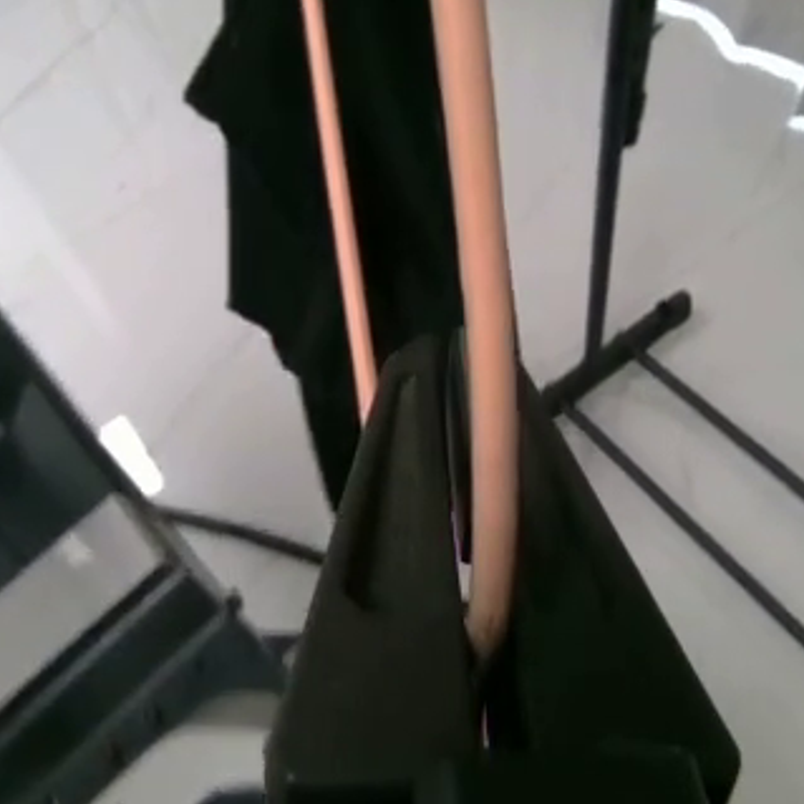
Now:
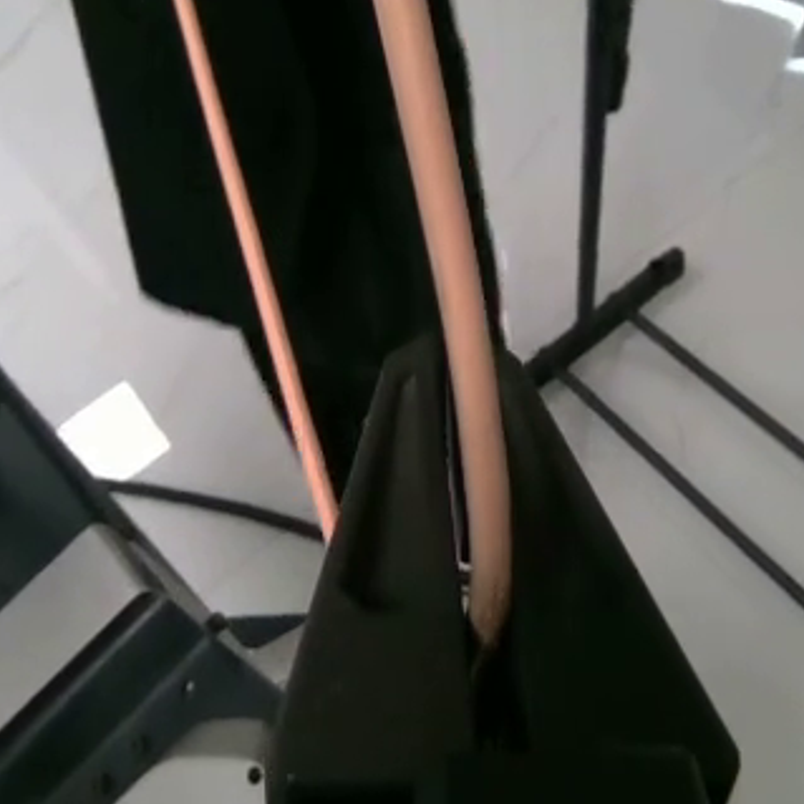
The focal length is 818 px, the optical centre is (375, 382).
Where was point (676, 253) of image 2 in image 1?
[683, 296]
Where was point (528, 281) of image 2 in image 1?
[538, 319]
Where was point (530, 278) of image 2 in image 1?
[541, 318]
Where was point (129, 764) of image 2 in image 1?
[142, 734]
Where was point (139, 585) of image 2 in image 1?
[159, 557]
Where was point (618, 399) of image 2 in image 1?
[624, 436]
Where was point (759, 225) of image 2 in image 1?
[764, 273]
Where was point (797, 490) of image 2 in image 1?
[802, 533]
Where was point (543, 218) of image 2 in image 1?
[551, 259]
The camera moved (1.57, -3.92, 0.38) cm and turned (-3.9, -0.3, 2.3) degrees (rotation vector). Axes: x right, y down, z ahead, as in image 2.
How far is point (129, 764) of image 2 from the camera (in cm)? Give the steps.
Match in image 1: (142, 734)
Lens distortion: small
Corrected for the turn = (142, 734) rotated by (3.9, 0.3, -2.3) degrees = (166, 678)
Parallax in y = 678 - 764 = -86 px
Pixels from centre = 678 - 382 = 296 px
Depth = (focal length * move down - pixels from centre * move ahead) / parallax = (818 * (-3.92) - 296 * 0.38) / (-86) = (-3206.56 - 112.48) / (-86) = -3319.04 / (-86) = 38.6 cm
